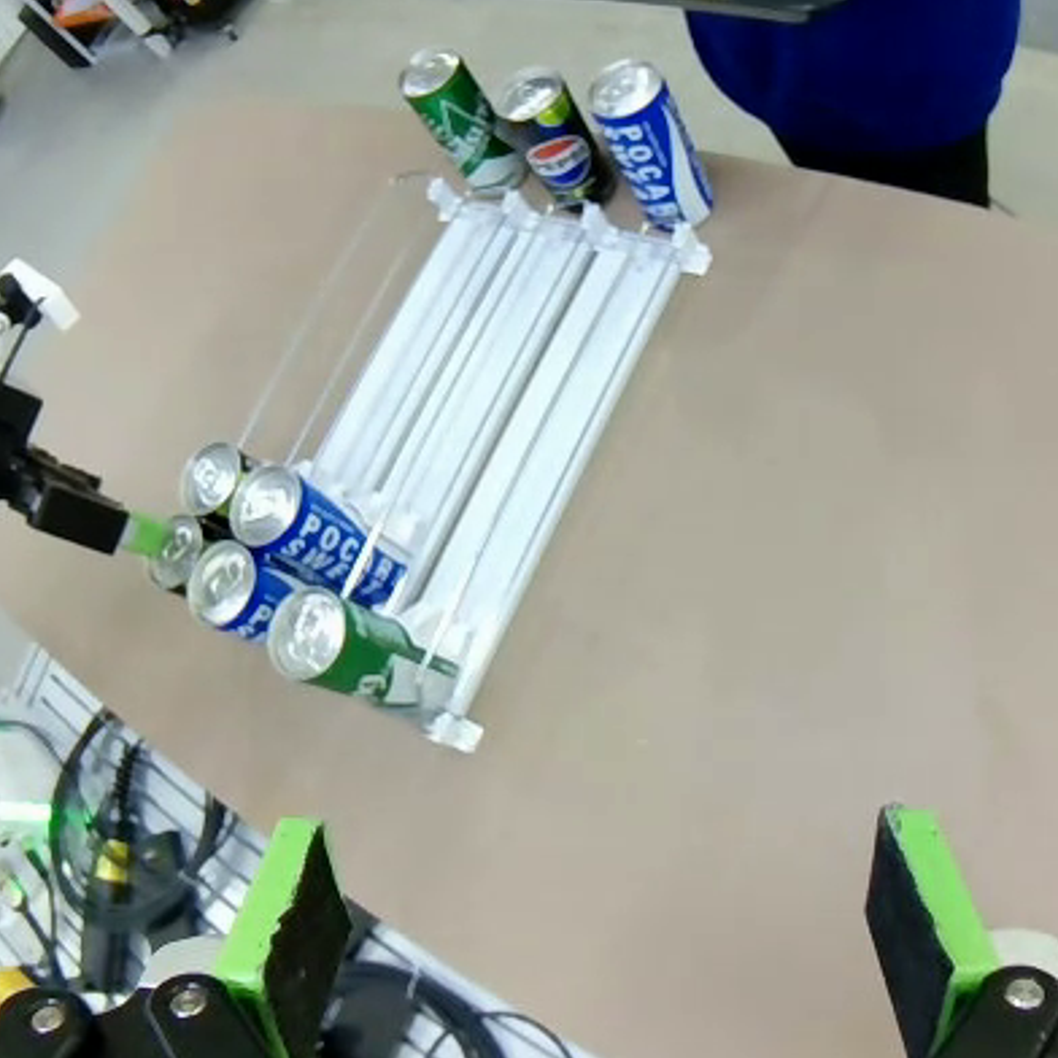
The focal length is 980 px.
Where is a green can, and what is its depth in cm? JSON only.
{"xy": [330, 643], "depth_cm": 50.2}
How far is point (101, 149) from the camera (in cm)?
259.7
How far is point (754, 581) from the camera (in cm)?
58.6
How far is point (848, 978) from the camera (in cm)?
49.2
